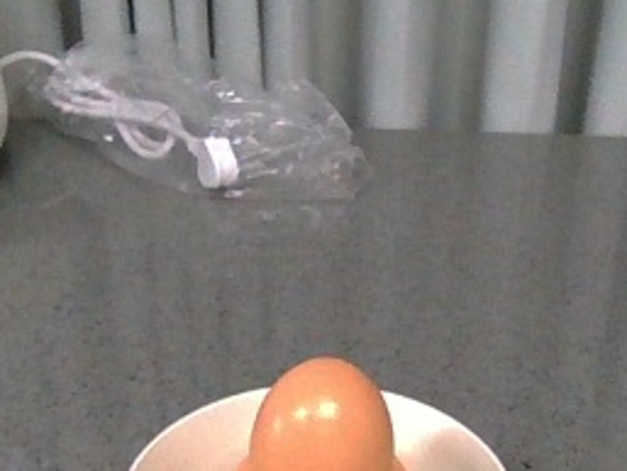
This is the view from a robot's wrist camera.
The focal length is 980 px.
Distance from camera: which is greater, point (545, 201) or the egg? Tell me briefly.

Between point (545, 201) and the egg, the object deeper in the scene is point (545, 201).

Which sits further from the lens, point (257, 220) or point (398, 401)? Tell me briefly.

Checking point (398, 401) against point (257, 220), the farther from the camera turns out to be point (257, 220).

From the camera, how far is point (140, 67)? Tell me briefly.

Point (140, 67) has a depth from the camera of 0.722 m.

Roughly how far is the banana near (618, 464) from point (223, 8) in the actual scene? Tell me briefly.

I can't spot any banana.

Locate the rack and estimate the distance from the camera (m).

I'd need a view that shows the rack, and this one doesn't.

